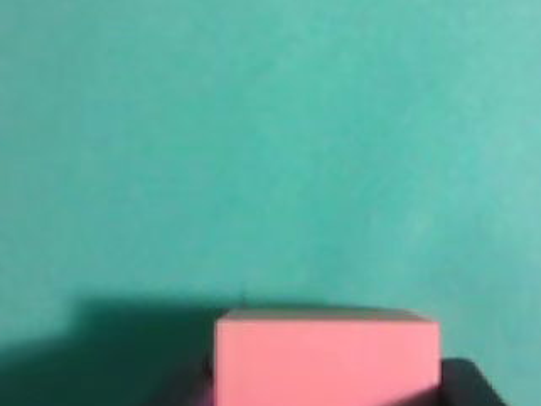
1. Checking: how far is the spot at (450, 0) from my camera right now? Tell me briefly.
It's 13.2 cm away.
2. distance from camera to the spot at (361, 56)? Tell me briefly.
The spot at (361, 56) sits about 13.5 cm away.
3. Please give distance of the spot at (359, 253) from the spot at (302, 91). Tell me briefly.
Roughly 2.9 cm in a straight line.
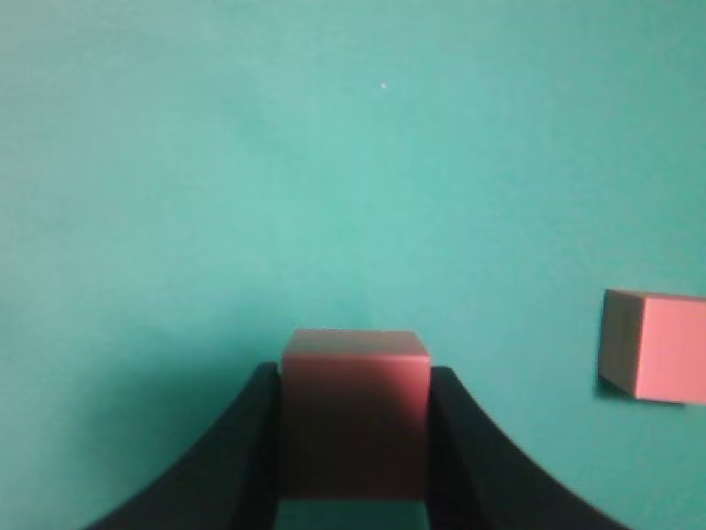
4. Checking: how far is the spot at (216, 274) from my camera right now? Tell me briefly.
It's 19.3 cm away.
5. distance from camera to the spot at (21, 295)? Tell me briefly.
The spot at (21, 295) sits about 19.8 cm away.
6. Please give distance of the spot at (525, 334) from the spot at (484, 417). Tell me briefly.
Roughly 9.8 cm in a straight line.
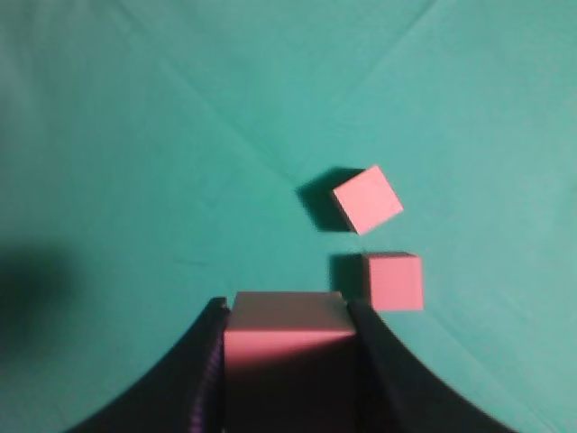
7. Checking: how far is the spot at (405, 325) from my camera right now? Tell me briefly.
It's 29.0 cm away.
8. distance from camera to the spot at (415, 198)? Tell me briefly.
The spot at (415, 198) sits about 28.6 cm away.
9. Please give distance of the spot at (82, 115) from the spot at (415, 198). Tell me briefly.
Roughly 21.9 cm in a straight line.
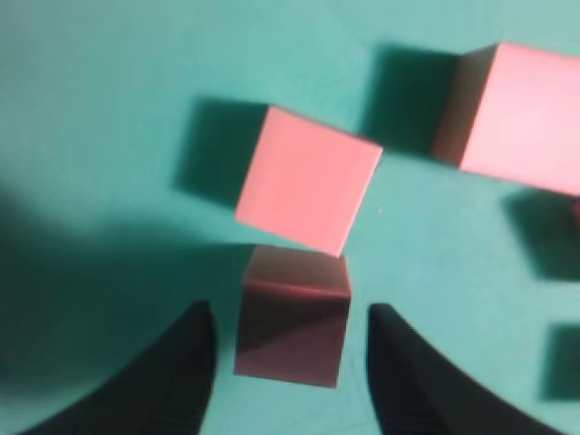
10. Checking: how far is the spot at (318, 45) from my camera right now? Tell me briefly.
It's 13.4 cm away.
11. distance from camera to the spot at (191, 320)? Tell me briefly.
The spot at (191, 320) sits about 10.3 cm away.
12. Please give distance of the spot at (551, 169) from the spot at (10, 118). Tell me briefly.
Roughly 15.9 cm in a straight line.
